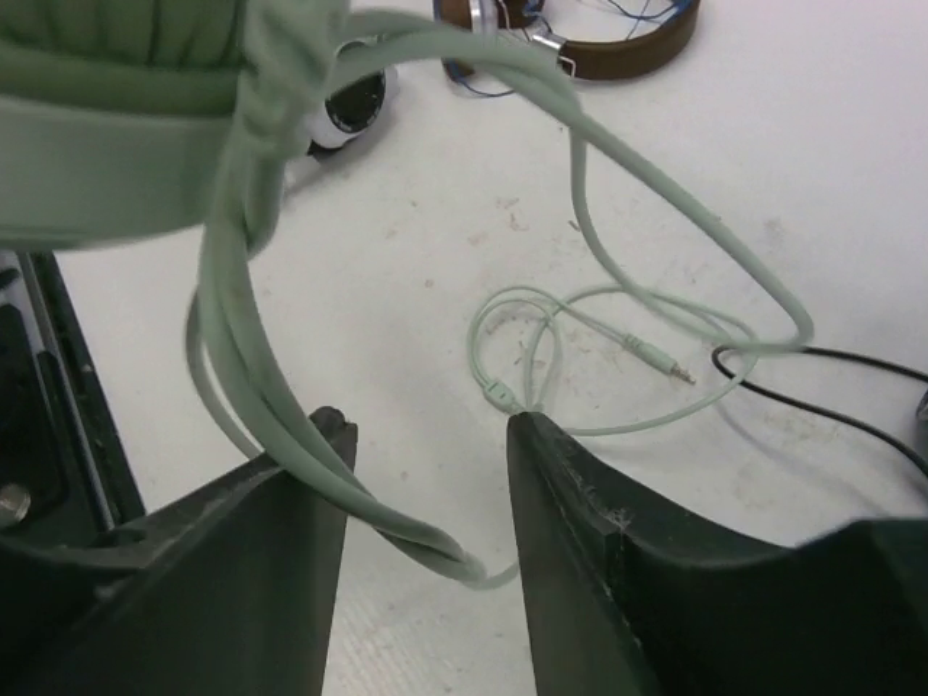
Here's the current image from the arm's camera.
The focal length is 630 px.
Moving the center of a region of interest from the mint green headset located at <55, 123> over to the brown headphones located at <628, 58>, is the horizontal move to the right or left?
1: right
2: left
=> 1
Suppose the mint green headset located at <55, 123> is rotated so it points at the brown headphones located at <628, 58>. Does it then point left or right in the camera's view?
1: right
2: left
=> 1
